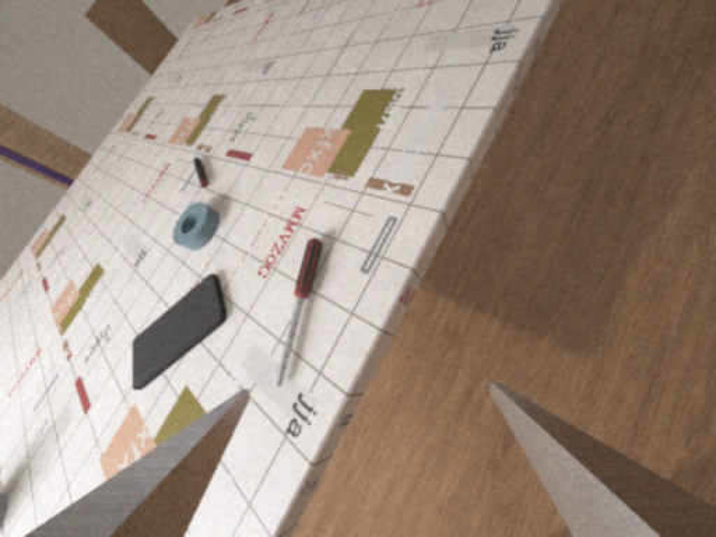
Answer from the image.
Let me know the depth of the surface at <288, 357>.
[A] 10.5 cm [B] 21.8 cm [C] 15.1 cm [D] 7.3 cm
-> [B] 21.8 cm
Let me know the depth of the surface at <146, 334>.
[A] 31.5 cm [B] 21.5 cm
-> [A] 31.5 cm
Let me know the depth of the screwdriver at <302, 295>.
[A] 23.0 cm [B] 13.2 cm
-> [A] 23.0 cm
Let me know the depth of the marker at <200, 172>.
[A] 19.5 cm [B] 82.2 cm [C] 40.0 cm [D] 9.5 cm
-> [C] 40.0 cm
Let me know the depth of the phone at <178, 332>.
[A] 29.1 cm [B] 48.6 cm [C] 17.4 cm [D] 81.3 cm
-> [A] 29.1 cm
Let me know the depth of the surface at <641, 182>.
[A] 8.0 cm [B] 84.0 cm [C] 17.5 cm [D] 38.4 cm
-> [B] 84.0 cm
